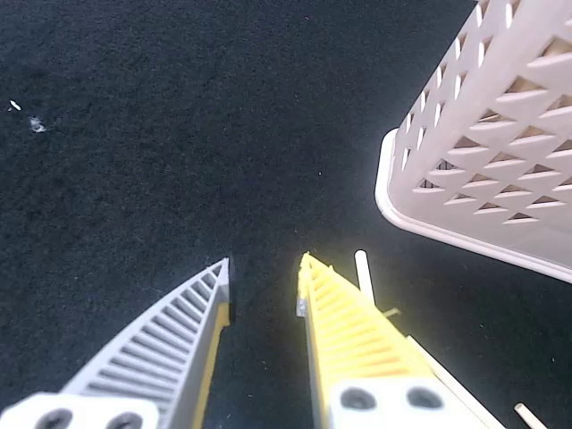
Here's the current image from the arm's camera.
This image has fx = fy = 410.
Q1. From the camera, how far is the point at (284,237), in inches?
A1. 7.9 in from the camera.

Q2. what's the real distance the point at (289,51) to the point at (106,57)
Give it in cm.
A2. Just about 11.4 cm.

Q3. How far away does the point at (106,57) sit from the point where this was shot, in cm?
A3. Close to 23.8 cm.

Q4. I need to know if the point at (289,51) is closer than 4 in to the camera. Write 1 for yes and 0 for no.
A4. 0

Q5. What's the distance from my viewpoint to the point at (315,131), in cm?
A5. Its depth is about 23.9 cm.

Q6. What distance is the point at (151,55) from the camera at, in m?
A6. About 0.246 m.

